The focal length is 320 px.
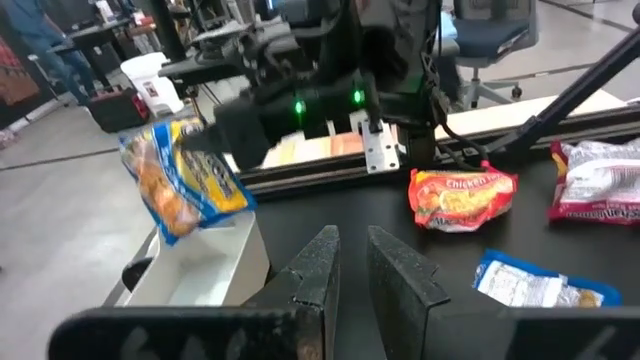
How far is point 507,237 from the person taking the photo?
378 mm

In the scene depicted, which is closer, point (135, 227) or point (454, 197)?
point (454, 197)

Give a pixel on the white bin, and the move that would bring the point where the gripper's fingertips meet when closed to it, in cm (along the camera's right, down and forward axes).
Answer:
(205, 270), offset (-16.9, 9.9, 32.9)

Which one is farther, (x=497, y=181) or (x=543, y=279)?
(x=497, y=181)

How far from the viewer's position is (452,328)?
0.165 feet

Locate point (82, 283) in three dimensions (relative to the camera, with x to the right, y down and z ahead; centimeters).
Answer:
(-136.3, 56.7, 181.7)

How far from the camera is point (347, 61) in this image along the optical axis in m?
0.302

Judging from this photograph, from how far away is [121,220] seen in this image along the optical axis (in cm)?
223.4

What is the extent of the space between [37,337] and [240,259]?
6.306 feet

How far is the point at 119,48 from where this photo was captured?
3.910 meters

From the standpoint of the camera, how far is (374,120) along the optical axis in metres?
0.348

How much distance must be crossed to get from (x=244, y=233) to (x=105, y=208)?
2524 millimetres

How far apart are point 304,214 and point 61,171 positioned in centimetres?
368.5

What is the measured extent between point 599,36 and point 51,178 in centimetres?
516.6

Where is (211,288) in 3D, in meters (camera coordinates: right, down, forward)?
(-0.142, 0.134, 0.412)

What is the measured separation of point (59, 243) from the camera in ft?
7.136

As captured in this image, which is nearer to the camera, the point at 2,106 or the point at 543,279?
the point at 543,279

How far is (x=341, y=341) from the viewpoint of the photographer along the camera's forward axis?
12.80 inches
